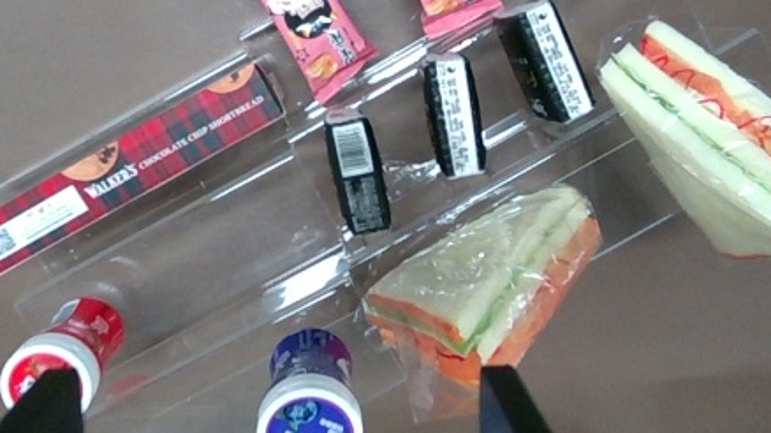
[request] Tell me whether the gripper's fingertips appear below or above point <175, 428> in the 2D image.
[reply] above
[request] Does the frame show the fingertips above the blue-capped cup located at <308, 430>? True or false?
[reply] true
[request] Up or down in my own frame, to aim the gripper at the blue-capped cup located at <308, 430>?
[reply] down
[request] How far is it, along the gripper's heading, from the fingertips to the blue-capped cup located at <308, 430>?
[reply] approx. 0.172 m
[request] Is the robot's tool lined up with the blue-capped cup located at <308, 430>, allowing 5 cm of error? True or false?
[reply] false
